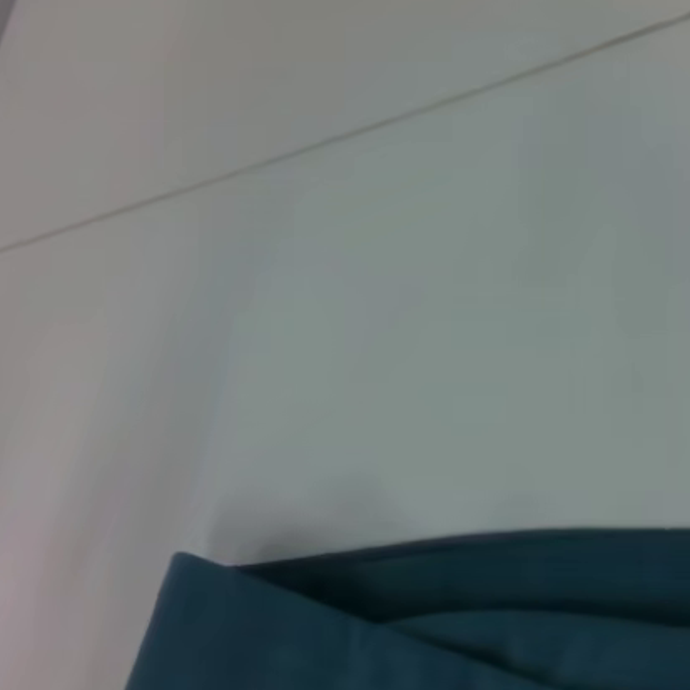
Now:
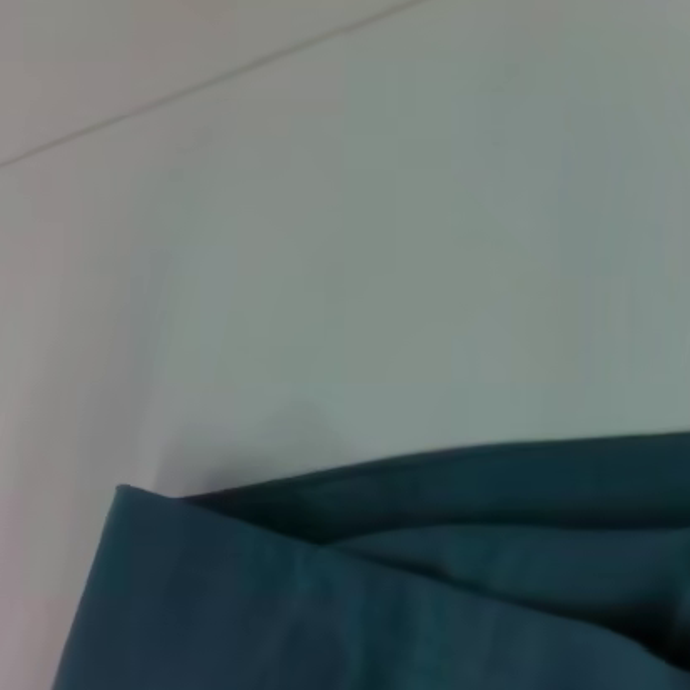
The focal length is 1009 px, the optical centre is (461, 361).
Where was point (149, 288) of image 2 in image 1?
[208, 351]
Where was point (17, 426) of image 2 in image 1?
[67, 485]
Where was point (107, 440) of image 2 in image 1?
[158, 503]
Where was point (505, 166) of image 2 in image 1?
[576, 245]
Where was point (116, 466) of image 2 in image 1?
[166, 530]
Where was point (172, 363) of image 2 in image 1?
[228, 428]
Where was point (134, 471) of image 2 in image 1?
[184, 537]
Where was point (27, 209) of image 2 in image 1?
[88, 269]
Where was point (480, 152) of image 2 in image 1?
[550, 231]
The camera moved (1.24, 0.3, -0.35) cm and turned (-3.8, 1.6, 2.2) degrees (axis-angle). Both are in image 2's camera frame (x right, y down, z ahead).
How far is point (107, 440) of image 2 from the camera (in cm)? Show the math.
In image 1: (158, 503)
Lens distortion: small
With the camera's turn undone = (158, 503) rotated by (3.8, -1.6, -2.2) degrees = (134, 448)
Shift in x = 134 - 107 = 27 px
Pixels from centre = 134 - 461 = -327 px
Depth = (focal length * move right - pixels from centre * move ahead) / shift = (1009 * 1.24 - (-327) * (-0.35)) / 27 = (1251.16 - 114.45) / 27 = 1136.71 / 27 = 42.1 cm
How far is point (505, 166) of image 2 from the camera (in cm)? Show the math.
In image 1: (576, 245)
Lens distortion: small
With the camera's turn undone = (576, 245) rotated by (3.8, -1.6, -2.2) degrees = (543, 173)
Shift in x = 543 - 505 = 38 px
Pixels from centre = 543 - 461 = 82 px
Depth = (focal length * move right - pixels from centre * move ahead) / shift = (1009 * 1.24 - 82 * (-0.35)) / 38 = (1251.16 - (-28.7)) / 38 = 1279.86 / 38 = 33.7 cm
